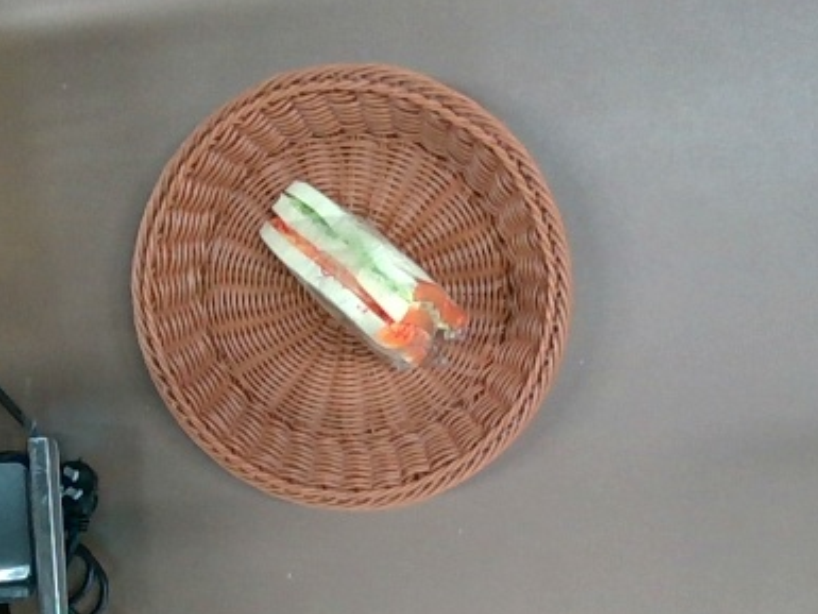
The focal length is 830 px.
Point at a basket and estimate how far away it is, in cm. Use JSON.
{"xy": [228, 366], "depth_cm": 61.0}
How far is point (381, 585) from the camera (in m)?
0.660
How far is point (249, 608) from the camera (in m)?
0.674
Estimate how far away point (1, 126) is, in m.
0.591
